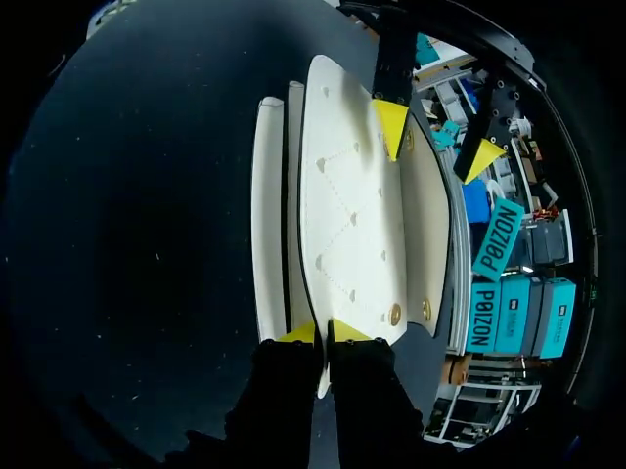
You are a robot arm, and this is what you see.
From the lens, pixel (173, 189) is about 8.9 cm away.
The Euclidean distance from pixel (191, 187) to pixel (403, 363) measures 31.4 cm.
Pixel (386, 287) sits 15.2 cm from the camera.
